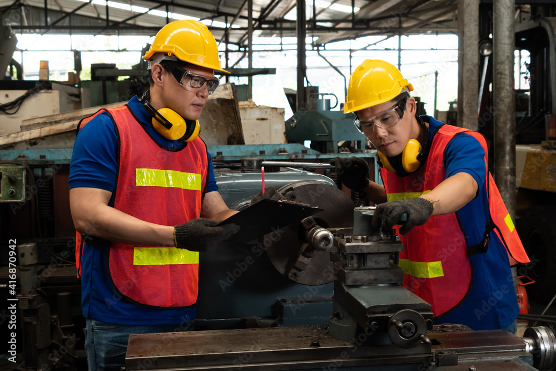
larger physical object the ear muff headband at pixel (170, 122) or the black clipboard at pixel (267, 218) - the black clipboard
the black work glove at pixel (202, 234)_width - 10 cm
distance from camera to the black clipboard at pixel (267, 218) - 224 cm
